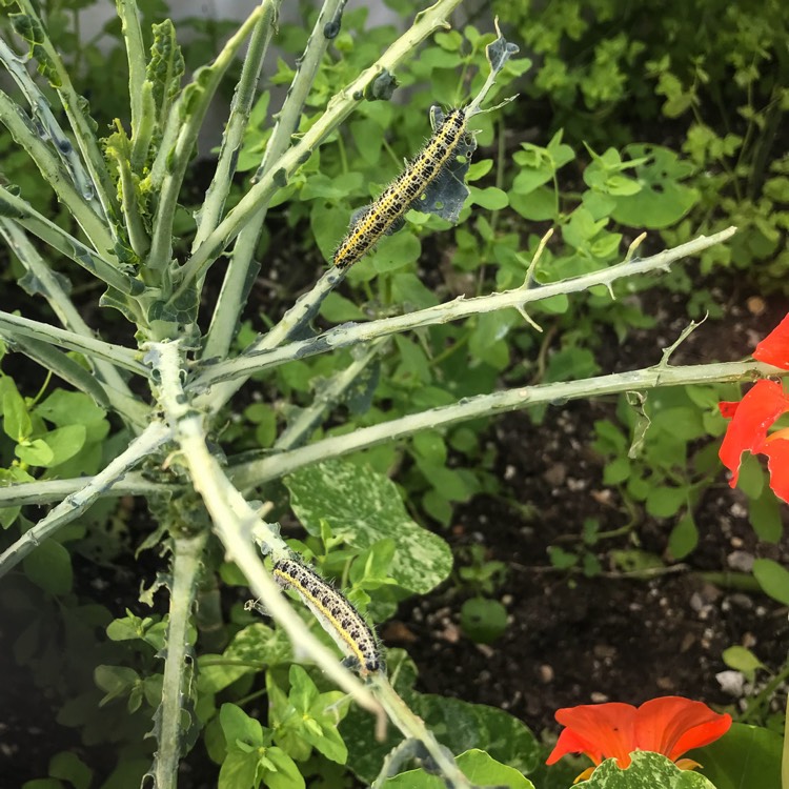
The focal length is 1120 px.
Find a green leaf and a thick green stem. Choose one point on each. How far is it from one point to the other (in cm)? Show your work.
Green leaf: pixel (369, 519), depth ≈ 34.0 cm
Thick green stem: pixel (489, 407), depth ≈ 27.5 cm
Difference in the image plane ≈ 4.6 cm
Depth difference = 34.0 - 27.5 = 6.5 cm
Distance = √(difference in the image plane² + depth difference²) = √(4.6² + 6.5²) = 8.0 cm
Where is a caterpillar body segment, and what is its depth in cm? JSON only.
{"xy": [405, 188], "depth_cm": 26.0}
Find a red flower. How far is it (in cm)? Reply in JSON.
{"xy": [636, 729], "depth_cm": 27.8}
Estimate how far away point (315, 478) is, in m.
0.34
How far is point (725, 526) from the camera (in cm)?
45.2
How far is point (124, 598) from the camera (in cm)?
39.7
